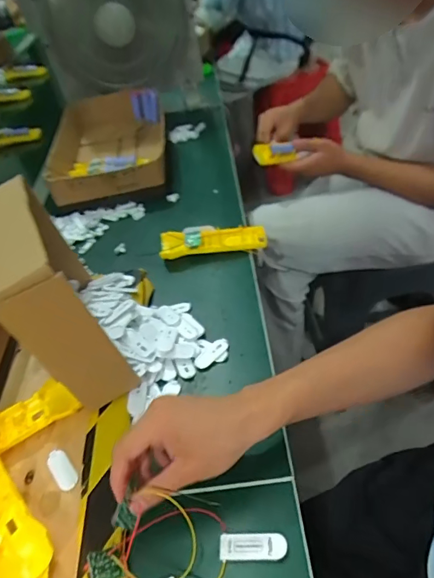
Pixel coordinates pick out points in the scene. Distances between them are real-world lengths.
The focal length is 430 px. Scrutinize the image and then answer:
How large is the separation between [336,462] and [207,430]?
897 millimetres

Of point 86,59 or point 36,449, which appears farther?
point 86,59

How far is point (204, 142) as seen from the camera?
1.00 meters

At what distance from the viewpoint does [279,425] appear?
0.39 m

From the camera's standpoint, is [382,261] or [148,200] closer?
[148,200]

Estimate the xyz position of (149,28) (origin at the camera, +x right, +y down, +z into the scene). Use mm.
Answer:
(-144, -553, 926)

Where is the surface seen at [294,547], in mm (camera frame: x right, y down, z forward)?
(66, 220, 368)

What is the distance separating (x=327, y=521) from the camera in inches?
18.18

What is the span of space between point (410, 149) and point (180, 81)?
0.56 meters

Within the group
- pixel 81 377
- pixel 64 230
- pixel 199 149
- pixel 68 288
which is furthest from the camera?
pixel 199 149

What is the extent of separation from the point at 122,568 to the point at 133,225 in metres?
0.55

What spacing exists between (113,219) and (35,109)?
1.29m

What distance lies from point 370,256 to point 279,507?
0.57 meters

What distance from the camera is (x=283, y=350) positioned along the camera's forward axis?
1064 mm

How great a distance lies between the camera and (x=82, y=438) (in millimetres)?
465

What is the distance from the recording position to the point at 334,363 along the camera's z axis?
1.396ft

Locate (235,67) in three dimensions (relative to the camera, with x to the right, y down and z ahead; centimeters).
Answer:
(7.0, -86.8, 171.3)

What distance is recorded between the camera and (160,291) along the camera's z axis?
0.62 m

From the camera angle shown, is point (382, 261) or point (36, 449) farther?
point (382, 261)

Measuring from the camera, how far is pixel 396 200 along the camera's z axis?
81.2 cm

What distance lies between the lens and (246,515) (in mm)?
394

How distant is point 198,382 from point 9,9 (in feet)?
8.23

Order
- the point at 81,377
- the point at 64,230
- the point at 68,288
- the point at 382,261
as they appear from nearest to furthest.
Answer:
the point at 68,288, the point at 81,377, the point at 64,230, the point at 382,261
